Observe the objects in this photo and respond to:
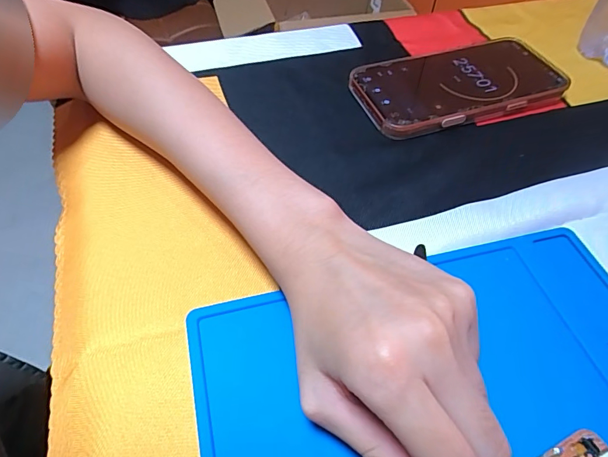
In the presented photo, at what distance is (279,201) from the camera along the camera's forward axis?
20.3 centimetres

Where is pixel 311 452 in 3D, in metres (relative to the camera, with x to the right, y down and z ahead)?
(0.003, 0.095, 0.175)

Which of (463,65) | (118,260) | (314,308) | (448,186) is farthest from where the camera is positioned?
(463,65)

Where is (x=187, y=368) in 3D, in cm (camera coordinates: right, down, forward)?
(-5.5, 6.6, 19.4)

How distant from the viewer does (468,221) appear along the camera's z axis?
0.255 m

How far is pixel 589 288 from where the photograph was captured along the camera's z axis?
22.8 centimetres

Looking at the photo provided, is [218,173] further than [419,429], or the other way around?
[218,173]

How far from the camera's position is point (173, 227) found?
24.6cm

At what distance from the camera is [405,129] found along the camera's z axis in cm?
29.5

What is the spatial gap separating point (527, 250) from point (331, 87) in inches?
7.70

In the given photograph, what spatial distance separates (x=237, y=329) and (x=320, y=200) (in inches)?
3.04

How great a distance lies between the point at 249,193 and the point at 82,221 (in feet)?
0.379

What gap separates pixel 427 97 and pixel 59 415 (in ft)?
1.013

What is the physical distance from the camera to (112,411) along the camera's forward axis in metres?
0.181

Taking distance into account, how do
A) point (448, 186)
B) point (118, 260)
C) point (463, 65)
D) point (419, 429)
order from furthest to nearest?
1. point (463, 65)
2. point (448, 186)
3. point (118, 260)
4. point (419, 429)

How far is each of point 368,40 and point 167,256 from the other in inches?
11.27

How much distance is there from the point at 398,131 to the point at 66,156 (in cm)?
23.2

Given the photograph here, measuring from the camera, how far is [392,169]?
27.7cm

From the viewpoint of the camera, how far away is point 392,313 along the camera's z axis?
143mm

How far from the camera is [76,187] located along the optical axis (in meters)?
0.265

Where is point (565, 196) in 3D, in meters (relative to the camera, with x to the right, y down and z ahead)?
(0.169, -0.021, 0.266)

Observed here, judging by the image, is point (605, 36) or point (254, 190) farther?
point (605, 36)
